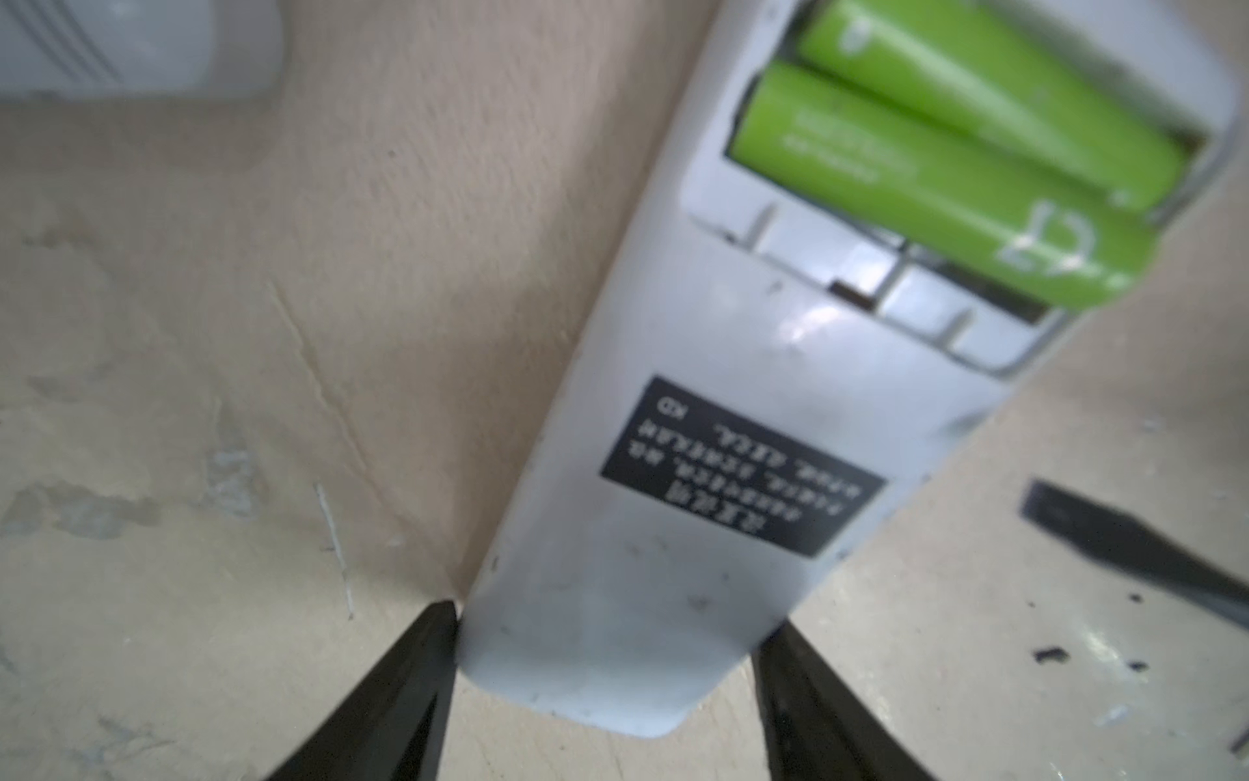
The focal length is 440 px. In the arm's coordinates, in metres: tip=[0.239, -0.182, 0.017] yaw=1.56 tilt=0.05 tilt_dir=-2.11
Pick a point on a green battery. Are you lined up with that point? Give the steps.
Green battery: at (1004, 215)
Spot straight below the gripper: (595, 629)
Error right in the image ~ 0.043 m
Error up in the image ~ 0.081 m
Image right, in the arm's axes = (cos(yaw), sin(yaw)) = (cos(1.56), sin(1.56)) = (0.011, 1.000)
Image up, in the arm's axes = (-sin(yaw), cos(yaw)) = (-1.000, 0.011)
Move = error right * image right + error up * image up = 0.043 * (0.011, 1.000) + 0.081 * (-1.000, 0.011) = (-0.081, 0.044) m
Target = tip + move = (0.239, -0.182) + (-0.081, 0.044) = (0.158, -0.138) m
Distance to move = sqrt((-0.081)**2 + 0.044**2) = 0.092 m
Lined up (within 0.02 m)? 0.092 >= 0.02, so no
